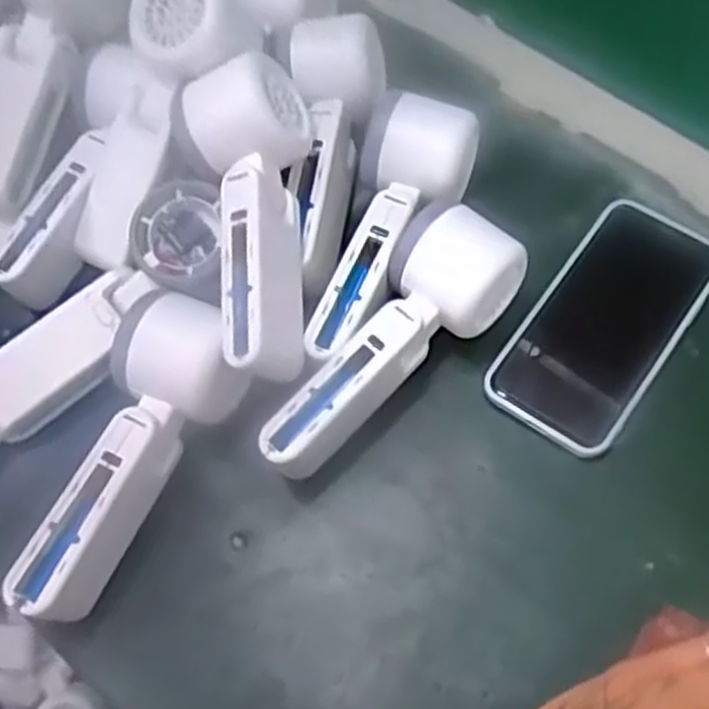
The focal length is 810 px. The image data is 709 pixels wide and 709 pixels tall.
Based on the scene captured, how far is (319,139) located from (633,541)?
0.266 metres

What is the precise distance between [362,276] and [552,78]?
203mm

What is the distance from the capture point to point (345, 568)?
0.395 meters

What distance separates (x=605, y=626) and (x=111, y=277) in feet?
1.008

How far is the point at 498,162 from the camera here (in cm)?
47.7

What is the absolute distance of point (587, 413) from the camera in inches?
15.83

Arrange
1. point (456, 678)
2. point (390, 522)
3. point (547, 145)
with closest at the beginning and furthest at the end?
point (456, 678) → point (390, 522) → point (547, 145)

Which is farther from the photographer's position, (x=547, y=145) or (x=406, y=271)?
(x=547, y=145)

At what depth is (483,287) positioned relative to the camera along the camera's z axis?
1.311ft

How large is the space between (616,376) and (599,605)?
11.6 cm

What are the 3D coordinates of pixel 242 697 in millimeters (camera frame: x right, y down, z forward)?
(-52, 161, 379)

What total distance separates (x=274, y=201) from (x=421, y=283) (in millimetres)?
83

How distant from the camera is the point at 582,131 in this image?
476 mm

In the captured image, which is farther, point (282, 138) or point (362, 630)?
point (282, 138)

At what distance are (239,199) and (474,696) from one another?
10.20 inches

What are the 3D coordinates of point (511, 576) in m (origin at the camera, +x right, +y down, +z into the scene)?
(0.075, 0.106, 0.375)

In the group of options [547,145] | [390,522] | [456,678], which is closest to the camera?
[456,678]

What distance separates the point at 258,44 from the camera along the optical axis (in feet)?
1.462

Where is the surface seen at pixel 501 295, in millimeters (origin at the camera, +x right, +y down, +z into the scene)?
(79, -32, 427)

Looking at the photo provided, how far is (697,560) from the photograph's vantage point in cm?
36.9

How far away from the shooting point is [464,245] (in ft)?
1.322

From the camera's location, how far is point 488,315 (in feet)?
1.388
